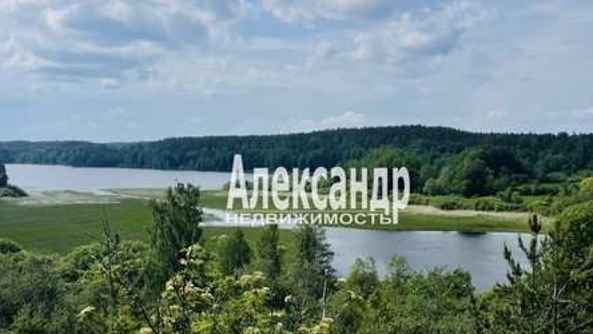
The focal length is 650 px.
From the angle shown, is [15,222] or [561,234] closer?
[561,234]

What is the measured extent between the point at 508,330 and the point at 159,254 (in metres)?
26.3

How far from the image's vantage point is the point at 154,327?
6.95m

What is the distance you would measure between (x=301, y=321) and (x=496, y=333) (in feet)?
15.6

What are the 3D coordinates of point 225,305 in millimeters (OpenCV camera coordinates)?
(-828, 1605, 7479)

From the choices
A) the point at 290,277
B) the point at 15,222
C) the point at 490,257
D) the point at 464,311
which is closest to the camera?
the point at 464,311

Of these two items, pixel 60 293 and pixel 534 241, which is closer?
pixel 534 241

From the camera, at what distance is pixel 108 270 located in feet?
24.0

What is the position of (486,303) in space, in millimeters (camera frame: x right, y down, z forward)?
(7681, 5528, 25689)

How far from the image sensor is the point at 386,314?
27.8 metres

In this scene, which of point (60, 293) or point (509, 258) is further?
point (60, 293)

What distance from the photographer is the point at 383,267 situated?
5445 centimetres

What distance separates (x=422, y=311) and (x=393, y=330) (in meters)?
7.66

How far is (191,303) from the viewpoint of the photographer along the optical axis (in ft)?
23.9

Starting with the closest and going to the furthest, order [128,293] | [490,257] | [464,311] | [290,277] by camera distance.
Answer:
1. [128,293]
2. [464,311]
3. [290,277]
4. [490,257]

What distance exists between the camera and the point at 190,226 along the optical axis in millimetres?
38817

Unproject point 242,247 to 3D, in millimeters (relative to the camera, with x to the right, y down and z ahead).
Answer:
(-3978, 5969, 47633)

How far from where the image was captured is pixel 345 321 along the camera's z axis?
22.6m

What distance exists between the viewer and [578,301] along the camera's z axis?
10.3 m

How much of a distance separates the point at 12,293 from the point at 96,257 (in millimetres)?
25775

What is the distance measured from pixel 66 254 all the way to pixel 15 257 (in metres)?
11.9

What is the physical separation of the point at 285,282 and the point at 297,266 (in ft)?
12.5

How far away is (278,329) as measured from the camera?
7.34 metres
